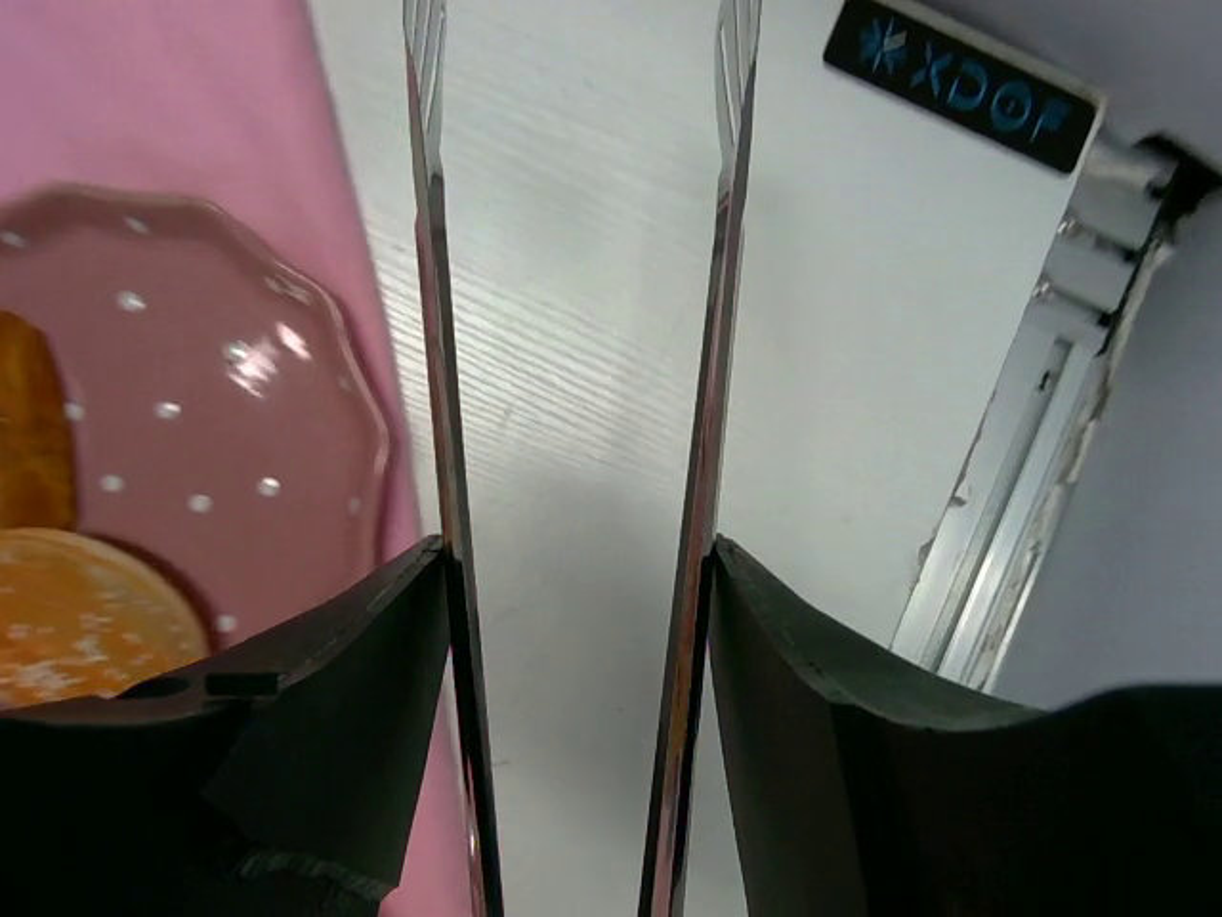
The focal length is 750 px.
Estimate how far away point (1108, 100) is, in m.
0.296
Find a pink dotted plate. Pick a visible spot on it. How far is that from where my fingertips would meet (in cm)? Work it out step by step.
Where the fingertips would meet: pixel (579, 553), depth ≈ 14.9 cm
Pink dotted plate: pixel (222, 409), depth ≈ 27.0 cm
Ahead = object depth − fingertip depth = 27.0 − 14.9 = 12.1 cm
Right of the fingertips ≈ -13.5 cm
Down from the fingertips ≈ -3.8 cm
Total distance = √(ahead² + right² + down²) = √(12.1² + (-13.5)² + (-3.8)²) = 18.5 cm
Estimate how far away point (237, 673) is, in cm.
8.0
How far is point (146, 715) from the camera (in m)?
0.060
